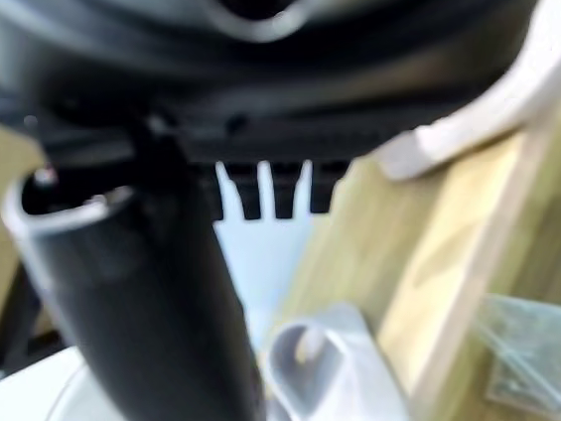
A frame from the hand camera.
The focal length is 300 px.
Input: In this photo, does point (357,252) lie less than 0.25m from the point the shot was taken from?
1: No
2: Yes
Output: 1
Input: In this photo, does point (492,265) lie less than 0.07m from the point the shot was taken from?
1: Yes
2: No
Output: 2
Input: In this photo, does point (430,152) lie less than 0.2m from the point the shot was taken from?
1: Yes
2: No
Output: 2
